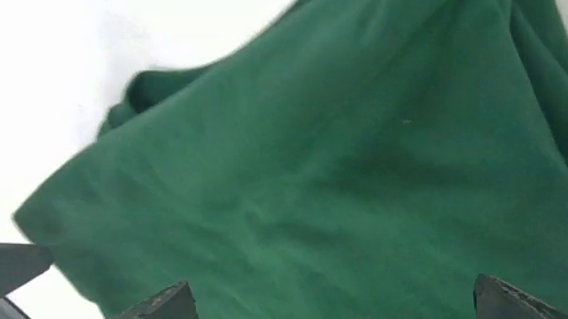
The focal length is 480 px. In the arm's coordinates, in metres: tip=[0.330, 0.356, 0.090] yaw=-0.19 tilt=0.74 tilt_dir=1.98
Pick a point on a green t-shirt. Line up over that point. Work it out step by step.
Green t-shirt: pixel (375, 214)
Where the gripper would land: (396, 243)
Gap right in the image: about -0.008 m
Gap up in the image: about 0.012 m
Image right, in the arm's axes = (cos(yaw), sin(yaw)) = (cos(-0.19), sin(-0.19)) = (0.982, -0.189)
Image up, in the arm's axes = (-sin(yaw), cos(yaw)) = (0.189, 0.982)
Move = gap right * image right + gap up * image up = -0.008 * (0.982, -0.189) + 0.012 * (0.189, 0.982) = (-0.006, 0.013) m
Target = tip + move = (0.330, 0.356) + (-0.006, 0.013) = (0.324, 0.369) m
Distance to move = sqrt((-0.006)^2 + 0.013^2) = 0.014 m
Lined up to begin with (within 0.02 m)? 0.014 < 0.02, so yes
